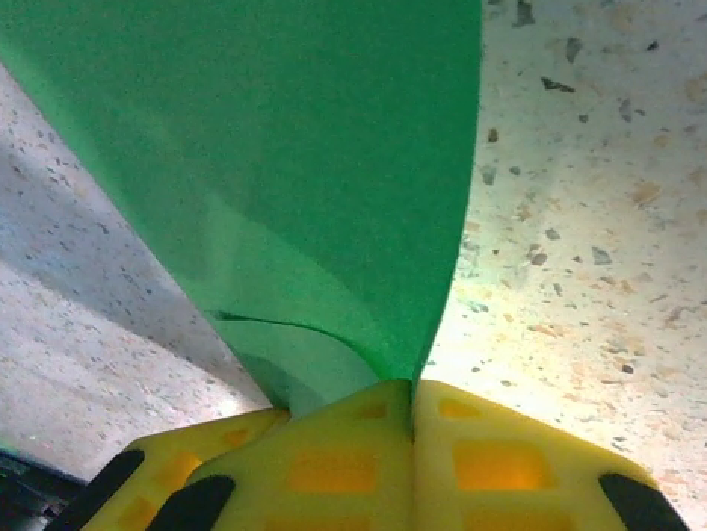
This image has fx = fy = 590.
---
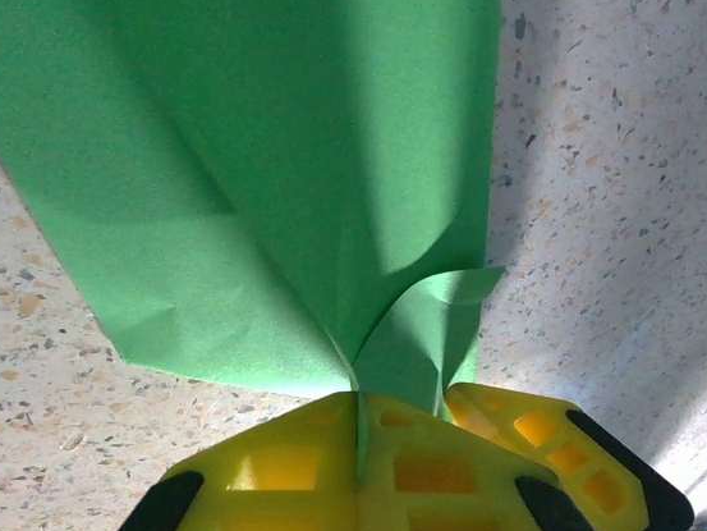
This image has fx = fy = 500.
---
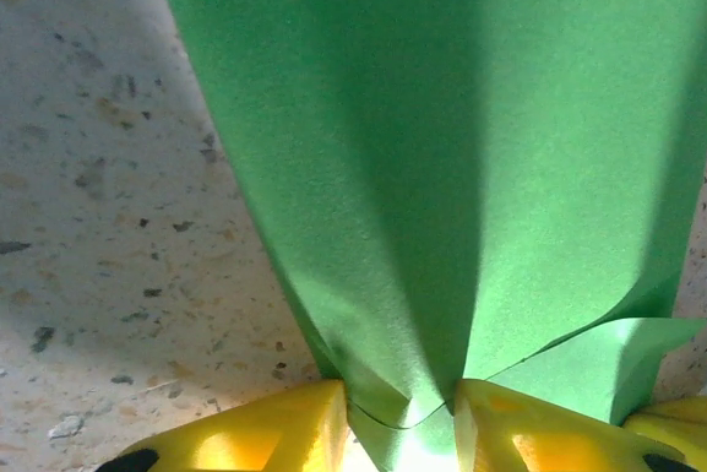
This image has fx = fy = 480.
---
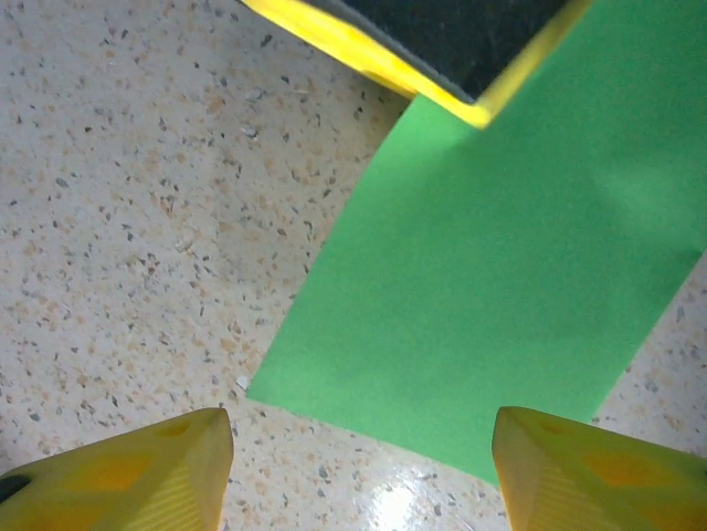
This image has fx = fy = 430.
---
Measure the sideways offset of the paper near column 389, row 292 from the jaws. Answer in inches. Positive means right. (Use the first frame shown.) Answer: -0.2
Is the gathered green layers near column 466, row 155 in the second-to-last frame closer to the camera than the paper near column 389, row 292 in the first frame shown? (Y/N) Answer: Y
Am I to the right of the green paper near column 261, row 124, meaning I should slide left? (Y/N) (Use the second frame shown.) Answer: Y
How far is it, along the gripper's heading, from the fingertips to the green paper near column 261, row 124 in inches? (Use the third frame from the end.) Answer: 1.1
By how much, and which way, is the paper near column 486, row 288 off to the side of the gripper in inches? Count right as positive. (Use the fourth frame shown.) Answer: +1.3
